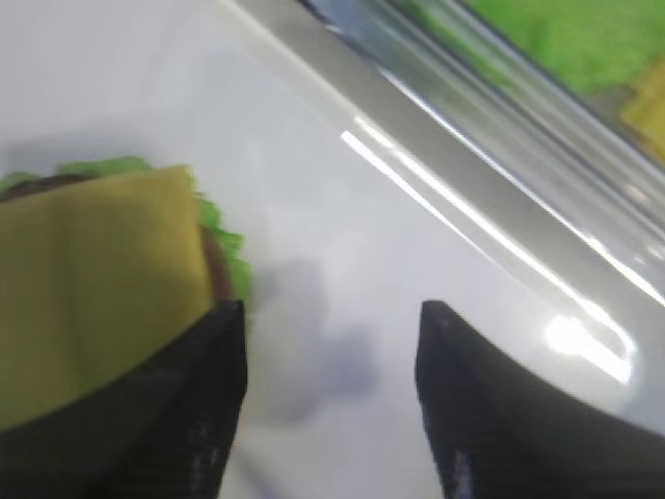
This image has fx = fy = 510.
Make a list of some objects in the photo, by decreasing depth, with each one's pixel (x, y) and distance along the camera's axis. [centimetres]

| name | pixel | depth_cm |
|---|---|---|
| green lettuce | [230, 243] | 17.1 |
| green lettuce | [590, 46] | 16.2 |

